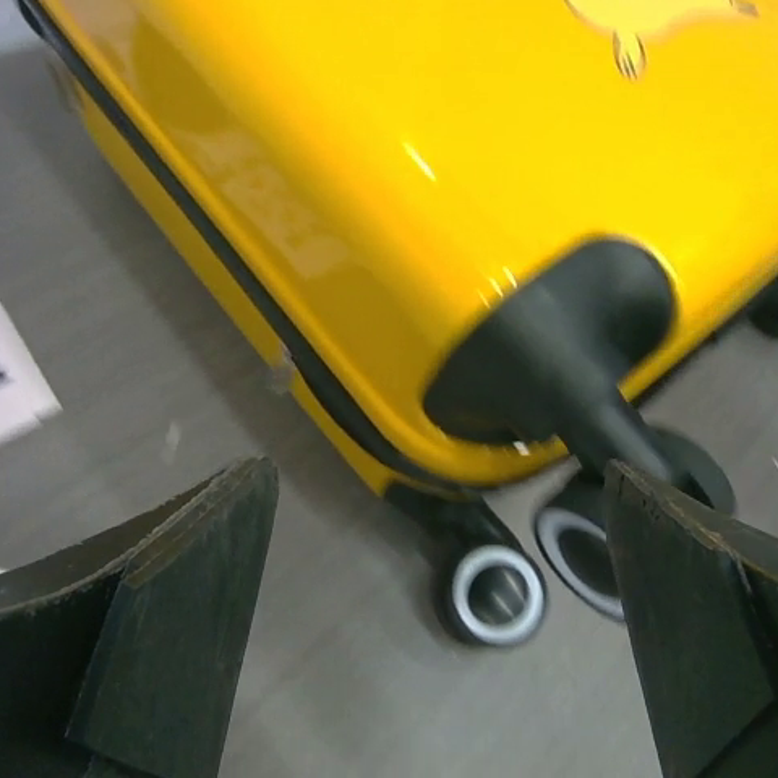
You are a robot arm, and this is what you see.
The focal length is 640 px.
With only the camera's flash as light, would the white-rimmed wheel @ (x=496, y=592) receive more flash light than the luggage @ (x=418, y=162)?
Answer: no
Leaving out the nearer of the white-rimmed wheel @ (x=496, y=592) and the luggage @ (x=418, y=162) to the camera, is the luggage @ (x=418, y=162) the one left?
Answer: no
